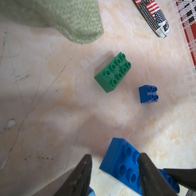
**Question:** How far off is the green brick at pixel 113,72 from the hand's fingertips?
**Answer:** Approx. 11.5 centimetres

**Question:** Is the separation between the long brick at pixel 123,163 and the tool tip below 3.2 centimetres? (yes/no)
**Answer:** Yes

